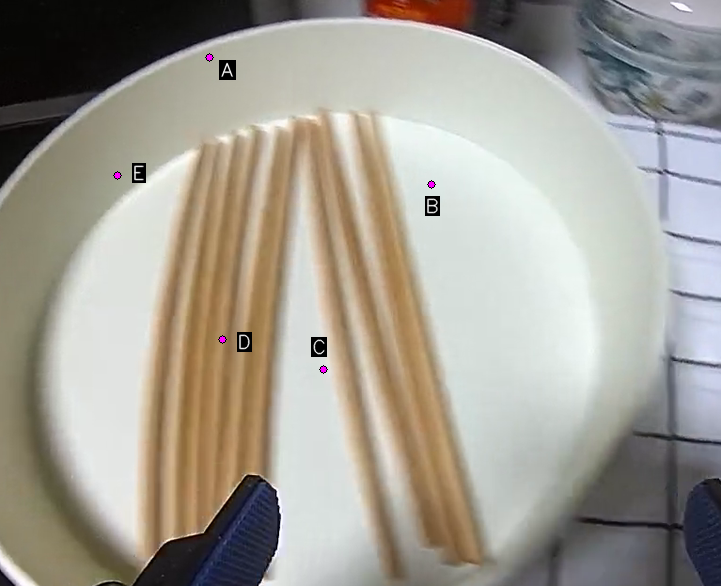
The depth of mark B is 27.7 cm.
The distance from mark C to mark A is 18.1 cm.
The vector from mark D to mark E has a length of 12.8 cm.
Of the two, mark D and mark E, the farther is mark E.
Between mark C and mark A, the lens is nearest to mark C.
